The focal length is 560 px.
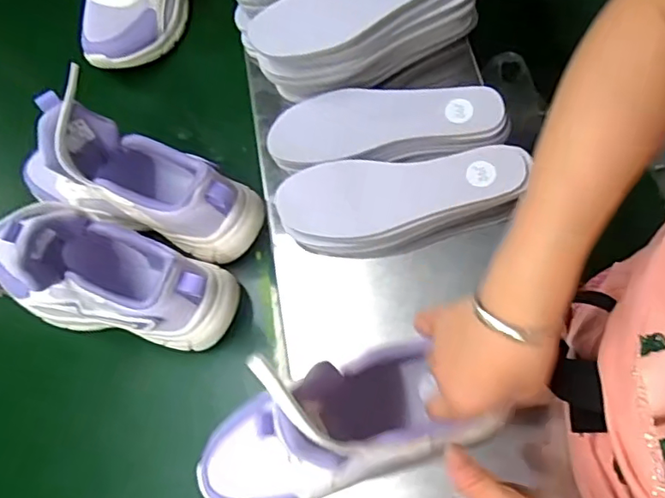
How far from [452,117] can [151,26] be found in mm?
361

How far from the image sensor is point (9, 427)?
1.844 feet

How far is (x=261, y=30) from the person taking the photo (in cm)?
56.1

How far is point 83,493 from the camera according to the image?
0.52 meters

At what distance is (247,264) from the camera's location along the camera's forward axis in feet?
1.87

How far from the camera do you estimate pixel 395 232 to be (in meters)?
0.49

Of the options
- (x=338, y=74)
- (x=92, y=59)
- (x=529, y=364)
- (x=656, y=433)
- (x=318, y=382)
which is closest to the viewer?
(x=656, y=433)

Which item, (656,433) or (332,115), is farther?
(332,115)

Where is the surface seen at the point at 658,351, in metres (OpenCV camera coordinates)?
(0.164, 0.051, 0.263)

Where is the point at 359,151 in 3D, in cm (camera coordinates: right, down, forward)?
(2.7, -9.1, 52.6)

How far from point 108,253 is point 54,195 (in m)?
0.09

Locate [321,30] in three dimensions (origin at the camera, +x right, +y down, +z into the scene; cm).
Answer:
(-0.7, -21.3, 56.3)

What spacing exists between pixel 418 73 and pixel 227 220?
0.829 ft

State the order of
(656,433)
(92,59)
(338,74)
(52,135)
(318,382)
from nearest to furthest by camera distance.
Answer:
(656,433), (318,382), (52,135), (338,74), (92,59)

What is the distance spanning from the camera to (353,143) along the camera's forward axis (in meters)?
0.53

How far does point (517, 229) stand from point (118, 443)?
1.329 ft

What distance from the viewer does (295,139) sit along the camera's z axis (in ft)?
1.74

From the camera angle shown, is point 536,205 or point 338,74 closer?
point 536,205

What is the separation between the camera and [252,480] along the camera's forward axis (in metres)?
0.41

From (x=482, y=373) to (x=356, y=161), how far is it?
0.26 m

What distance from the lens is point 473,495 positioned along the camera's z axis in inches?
12.07

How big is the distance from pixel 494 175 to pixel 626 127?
0.20 meters

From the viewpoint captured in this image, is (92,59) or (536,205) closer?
(536,205)
